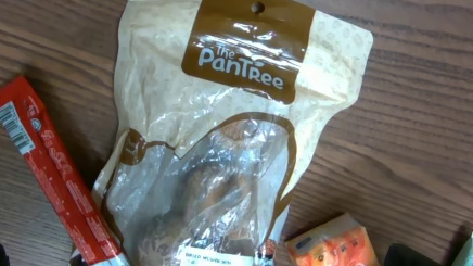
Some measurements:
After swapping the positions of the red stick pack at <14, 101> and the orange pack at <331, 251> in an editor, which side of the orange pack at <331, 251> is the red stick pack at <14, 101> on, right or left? Right.
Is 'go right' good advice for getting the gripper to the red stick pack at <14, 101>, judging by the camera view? No.
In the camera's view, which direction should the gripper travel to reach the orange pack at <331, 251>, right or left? Right.
